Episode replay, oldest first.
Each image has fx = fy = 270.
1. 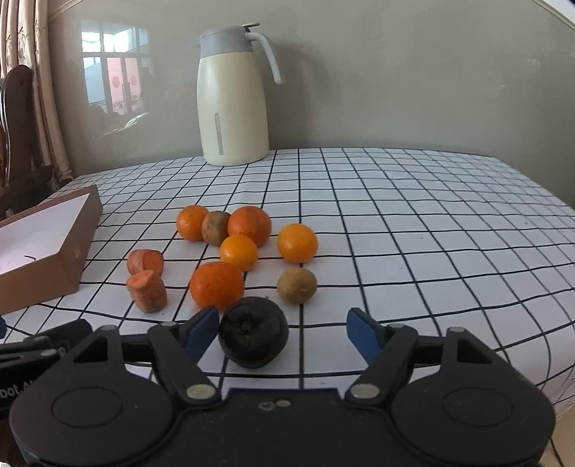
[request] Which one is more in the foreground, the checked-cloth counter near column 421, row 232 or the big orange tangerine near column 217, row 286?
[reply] The big orange tangerine.
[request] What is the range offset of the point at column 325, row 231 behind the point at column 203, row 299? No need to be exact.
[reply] About 10 centimetres.
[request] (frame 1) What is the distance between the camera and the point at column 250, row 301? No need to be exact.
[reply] About 14 centimetres.
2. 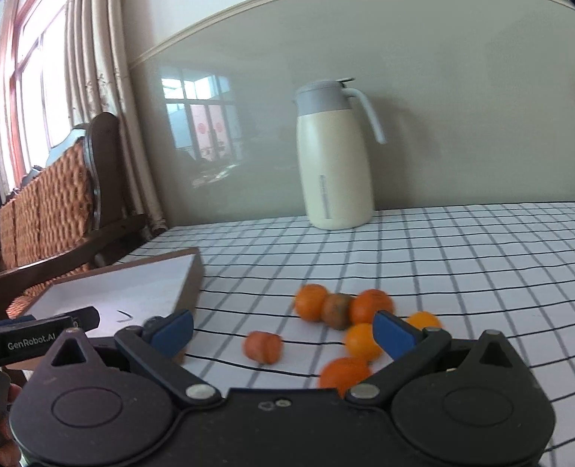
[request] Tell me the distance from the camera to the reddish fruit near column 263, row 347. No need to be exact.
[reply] About 22 centimetres.
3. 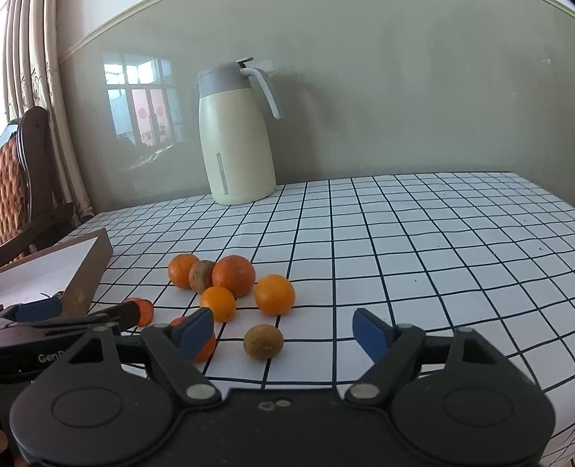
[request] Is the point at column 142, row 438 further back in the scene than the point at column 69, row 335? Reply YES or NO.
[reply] NO.
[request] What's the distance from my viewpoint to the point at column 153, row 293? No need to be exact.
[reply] About 29 centimetres.
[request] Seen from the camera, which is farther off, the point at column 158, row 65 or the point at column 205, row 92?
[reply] The point at column 158, row 65.
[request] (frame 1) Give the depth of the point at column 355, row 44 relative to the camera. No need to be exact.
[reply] About 49 centimetres.
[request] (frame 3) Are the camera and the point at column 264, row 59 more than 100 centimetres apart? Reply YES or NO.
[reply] NO.
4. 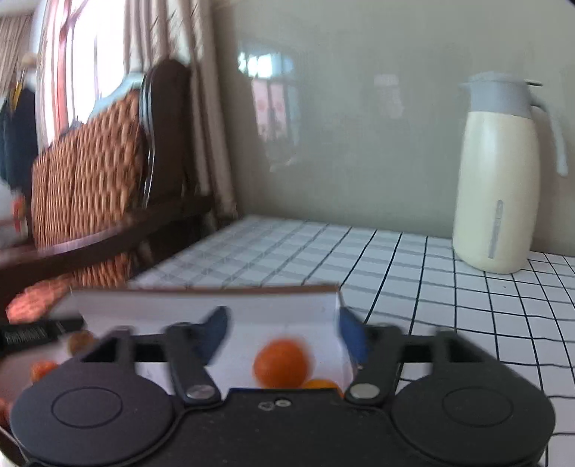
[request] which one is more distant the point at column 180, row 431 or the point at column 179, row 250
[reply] The point at column 179, row 250.
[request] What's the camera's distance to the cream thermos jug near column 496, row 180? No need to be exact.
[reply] About 28 centimetres.
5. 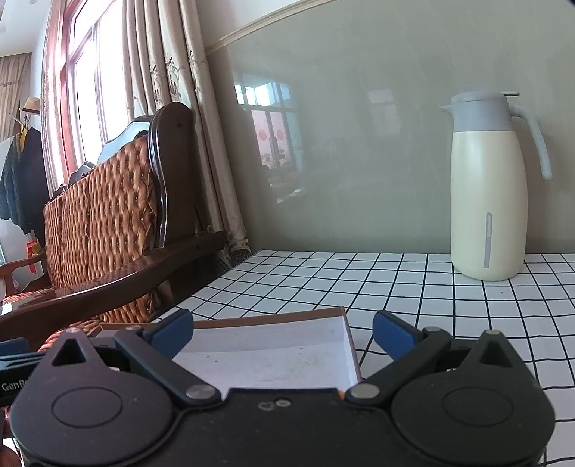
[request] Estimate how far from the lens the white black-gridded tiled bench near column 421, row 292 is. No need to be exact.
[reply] About 36 centimetres.
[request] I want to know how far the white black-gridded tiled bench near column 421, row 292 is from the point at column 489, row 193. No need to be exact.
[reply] About 17 centimetres.
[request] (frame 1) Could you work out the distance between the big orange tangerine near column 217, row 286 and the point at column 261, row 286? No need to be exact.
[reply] About 4 centimetres.
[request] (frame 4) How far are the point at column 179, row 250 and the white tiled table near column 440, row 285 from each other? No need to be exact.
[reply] About 50 centimetres.
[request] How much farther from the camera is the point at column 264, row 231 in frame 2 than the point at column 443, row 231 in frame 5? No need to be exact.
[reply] 11 centimetres.
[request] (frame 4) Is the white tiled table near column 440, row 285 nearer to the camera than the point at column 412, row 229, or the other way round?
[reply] The white tiled table near column 440, row 285.
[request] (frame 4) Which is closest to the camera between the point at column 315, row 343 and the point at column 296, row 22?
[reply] The point at column 315, row 343.
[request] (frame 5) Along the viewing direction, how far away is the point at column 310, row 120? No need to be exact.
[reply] About 55 centimetres.
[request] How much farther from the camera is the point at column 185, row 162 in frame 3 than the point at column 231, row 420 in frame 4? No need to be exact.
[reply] 59 centimetres.
